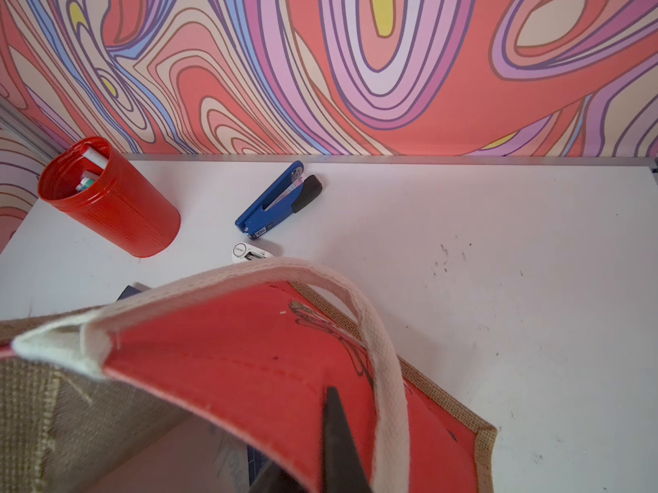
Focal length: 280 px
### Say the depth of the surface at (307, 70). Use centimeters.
The surface at (307, 70) sits about 42.8 cm away.

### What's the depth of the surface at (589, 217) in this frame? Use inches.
Estimated at 16.2 in.

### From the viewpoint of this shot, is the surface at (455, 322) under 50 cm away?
Yes.

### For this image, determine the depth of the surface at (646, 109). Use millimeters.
That's 403 mm.

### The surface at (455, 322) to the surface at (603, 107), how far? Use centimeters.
Just about 36.8 cm.

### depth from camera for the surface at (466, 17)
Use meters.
The depth is 0.346 m.

